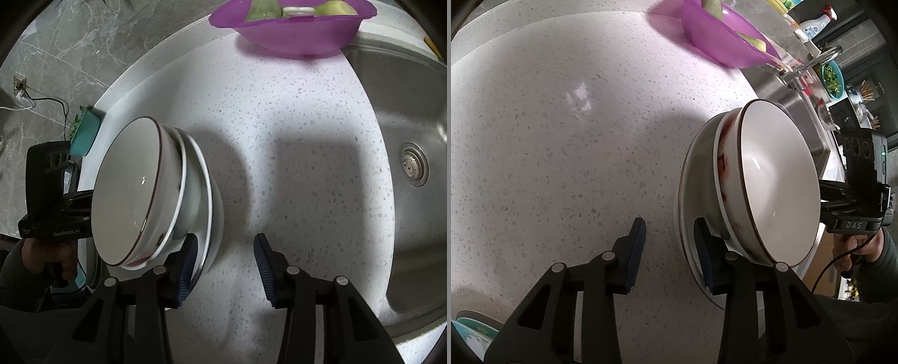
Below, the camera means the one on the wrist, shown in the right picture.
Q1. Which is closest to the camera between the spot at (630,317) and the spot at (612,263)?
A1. Should be the spot at (612,263).

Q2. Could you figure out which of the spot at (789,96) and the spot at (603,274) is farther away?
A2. The more distant is the spot at (789,96).

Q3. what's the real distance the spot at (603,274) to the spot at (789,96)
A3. About 94.8 centimetres apart.

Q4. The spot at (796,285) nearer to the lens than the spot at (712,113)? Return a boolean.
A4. true

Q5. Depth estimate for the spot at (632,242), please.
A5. That's 8.6 centimetres.

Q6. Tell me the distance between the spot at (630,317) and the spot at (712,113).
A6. 22.9 centimetres

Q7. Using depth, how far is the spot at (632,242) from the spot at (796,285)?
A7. roughly 8.4 centimetres

